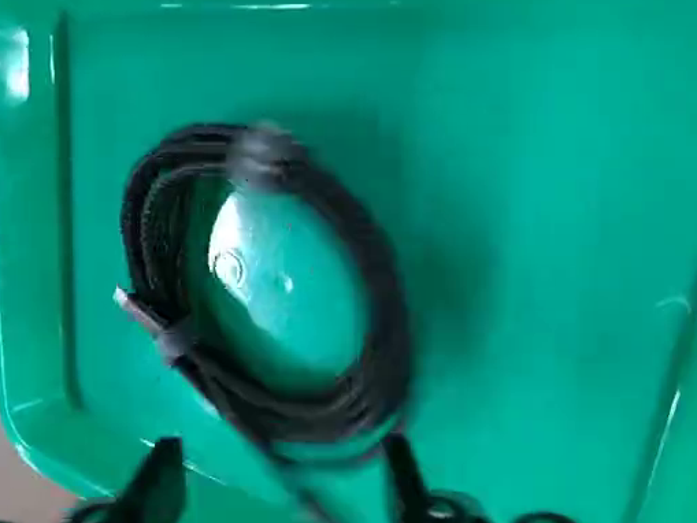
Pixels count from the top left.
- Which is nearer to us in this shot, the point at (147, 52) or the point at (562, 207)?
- the point at (562, 207)
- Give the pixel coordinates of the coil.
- (375, 296)
